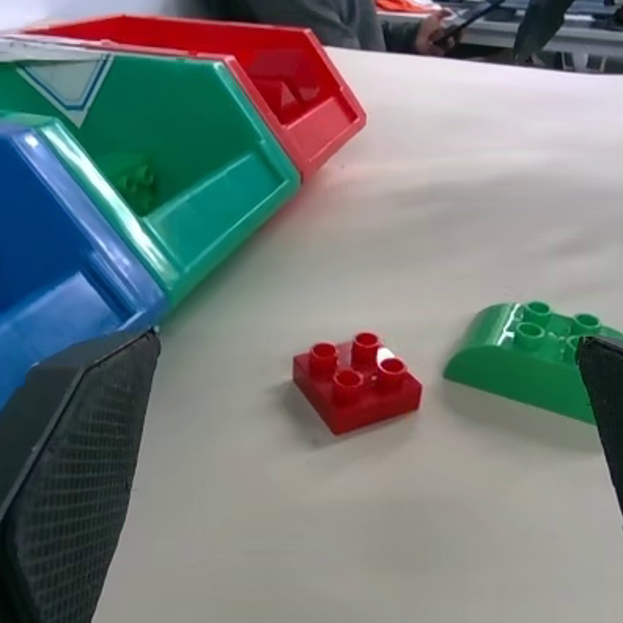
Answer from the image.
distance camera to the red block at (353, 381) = 19.2 cm
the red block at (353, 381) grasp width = 3.2 cm
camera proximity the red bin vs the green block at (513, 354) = the green block
